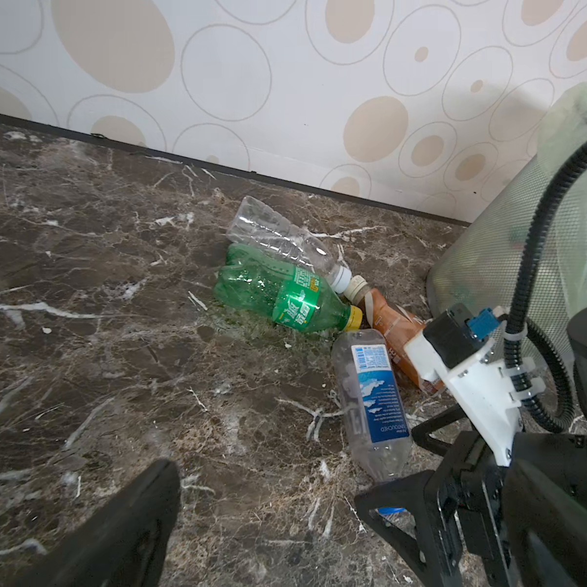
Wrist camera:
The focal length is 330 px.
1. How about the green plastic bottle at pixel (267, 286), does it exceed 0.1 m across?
nope
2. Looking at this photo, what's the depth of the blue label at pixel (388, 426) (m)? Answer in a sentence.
Measured from the camera, the blue label at pixel (388, 426) is 0.307 m away.
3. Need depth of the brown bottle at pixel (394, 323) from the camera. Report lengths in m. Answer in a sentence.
From the lens, the brown bottle at pixel (394, 323) is about 0.397 m away.
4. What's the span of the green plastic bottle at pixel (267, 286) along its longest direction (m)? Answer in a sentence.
Along its longest axis, the green plastic bottle at pixel (267, 286) measures 0.158 m.
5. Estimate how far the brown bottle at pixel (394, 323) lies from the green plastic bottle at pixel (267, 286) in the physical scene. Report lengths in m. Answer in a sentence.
The green plastic bottle at pixel (267, 286) and the brown bottle at pixel (394, 323) are 0.160 m apart.
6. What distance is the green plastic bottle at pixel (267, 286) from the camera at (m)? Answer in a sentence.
From the viewpoint of this photo, the green plastic bottle at pixel (267, 286) is 0.326 m away.
